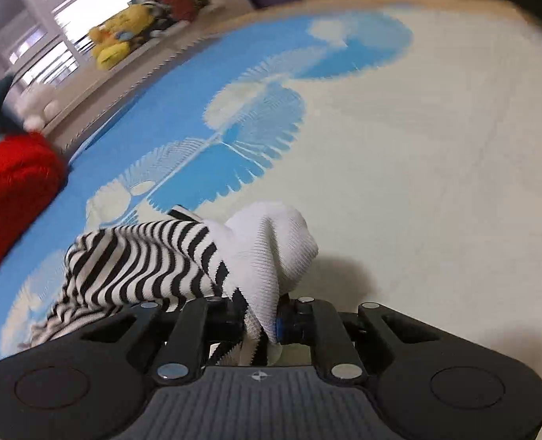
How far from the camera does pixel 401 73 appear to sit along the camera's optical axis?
1.122 feet

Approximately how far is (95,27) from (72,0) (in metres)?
0.83

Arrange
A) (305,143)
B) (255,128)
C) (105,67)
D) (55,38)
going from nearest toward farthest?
(305,143) < (255,128) < (105,67) < (55,38)

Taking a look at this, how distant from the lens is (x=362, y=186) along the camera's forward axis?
252 mm

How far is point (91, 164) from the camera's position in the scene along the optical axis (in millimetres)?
706

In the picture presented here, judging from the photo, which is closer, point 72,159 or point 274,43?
point 274,43

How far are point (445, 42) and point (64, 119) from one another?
4.530ft

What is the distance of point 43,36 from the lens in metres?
1.31

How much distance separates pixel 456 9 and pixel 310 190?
22.46 inches

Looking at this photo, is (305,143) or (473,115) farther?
(305,143)

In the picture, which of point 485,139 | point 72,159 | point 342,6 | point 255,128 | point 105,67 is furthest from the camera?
point 105,67

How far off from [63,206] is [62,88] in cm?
85.4

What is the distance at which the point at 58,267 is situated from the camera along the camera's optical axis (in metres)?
0.43

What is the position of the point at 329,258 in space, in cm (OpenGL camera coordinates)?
(4.5, -2.9, -22.2)

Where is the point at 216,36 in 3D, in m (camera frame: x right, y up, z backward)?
(-0.233, 0.796, -1.093)

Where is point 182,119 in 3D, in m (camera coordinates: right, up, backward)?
(-0.182, 0.208, -0.569)

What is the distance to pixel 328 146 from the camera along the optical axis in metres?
0.31

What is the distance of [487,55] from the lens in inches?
11.53

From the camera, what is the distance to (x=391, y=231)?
21.2 centimetres

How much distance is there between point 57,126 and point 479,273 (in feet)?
4.75

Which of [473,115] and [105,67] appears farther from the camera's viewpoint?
[105,67]

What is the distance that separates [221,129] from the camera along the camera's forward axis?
452 millimetres

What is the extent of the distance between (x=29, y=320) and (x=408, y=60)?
760mm
